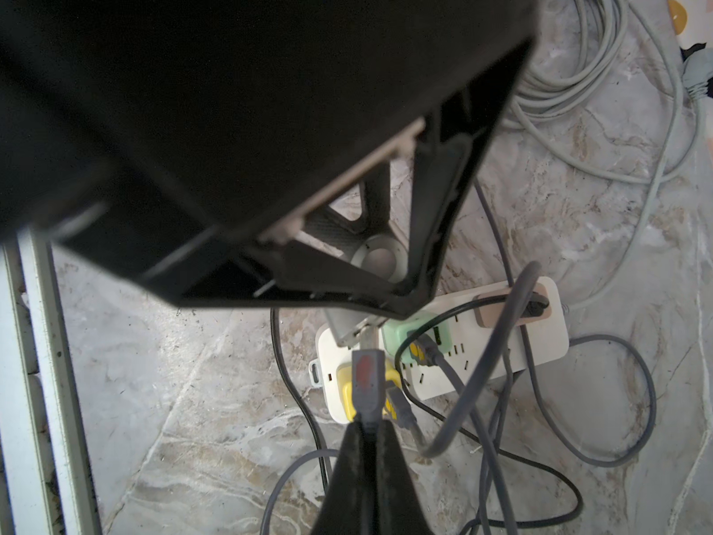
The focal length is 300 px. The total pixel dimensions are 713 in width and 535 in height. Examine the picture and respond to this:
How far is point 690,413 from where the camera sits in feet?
1.048

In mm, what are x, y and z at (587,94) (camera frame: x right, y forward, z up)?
(254, 316, 177)

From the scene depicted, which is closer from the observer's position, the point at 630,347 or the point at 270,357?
the point at 270,357

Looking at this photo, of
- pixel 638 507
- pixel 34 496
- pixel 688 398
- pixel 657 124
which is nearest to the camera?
pixel 34 496

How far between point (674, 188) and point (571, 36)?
0.209 m

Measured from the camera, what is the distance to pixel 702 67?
0.351 metres

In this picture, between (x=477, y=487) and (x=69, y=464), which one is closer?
(x=69, y=464)

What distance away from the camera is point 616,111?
1.106 feet

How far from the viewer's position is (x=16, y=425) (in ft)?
0.766

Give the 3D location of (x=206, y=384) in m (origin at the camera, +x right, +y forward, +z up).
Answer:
(-0.122, 0.253, -0.090)

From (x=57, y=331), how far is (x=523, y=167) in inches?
17.51

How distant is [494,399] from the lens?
286mm

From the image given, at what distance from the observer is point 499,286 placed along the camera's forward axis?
0.294 m

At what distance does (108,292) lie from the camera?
0.818ft

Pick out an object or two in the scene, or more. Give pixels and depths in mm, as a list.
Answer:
- grey plug [367, 375]: 93 mm

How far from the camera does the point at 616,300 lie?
31.7cm

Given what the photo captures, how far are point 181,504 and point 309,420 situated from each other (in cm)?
11.2

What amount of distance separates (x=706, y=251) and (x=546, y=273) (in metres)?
0.227
